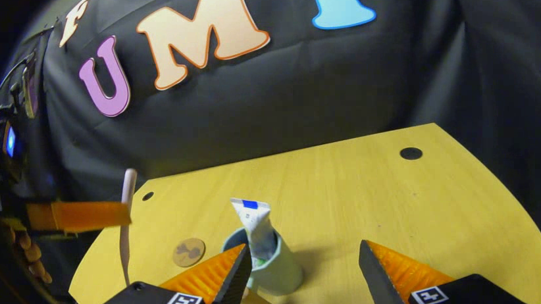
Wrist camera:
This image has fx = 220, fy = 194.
(1) what is distance of the cup located at (270, 265) to the camera
A: 195 millimetres
B: 337 millimetres
Solution: A
(2) What is the depth value of pixel (339, 297)?
A: 395 millimetres
B: 197 millimetres
Solution: B
(3) What's the distance to the toothpaste located at (255, 224) from the camera position?
A: 412 millimetres
B: 869 millimetres
C: 196 millimetres
Solution: C
(4) Is the yellow wooden desk located at (462, 212) farther from the camera than pixel (197, 202), or is it the other way around?
A: pixel (197, 202)
B: the yellow wooden desk located at (462, 212)
Solution: A
(5) camera to pixel (349, 19) distance pls
A: 664 millimetres
B: 1000 millimetres
C: 441 millimetres
Solution: C
(6) Distance, the cup located at (270, 265) to pixel (293, 166)?
A: 202 millimetres
B: 365 millimetres
C: 660 millimetres
D: 112 millimetres
Solution: B
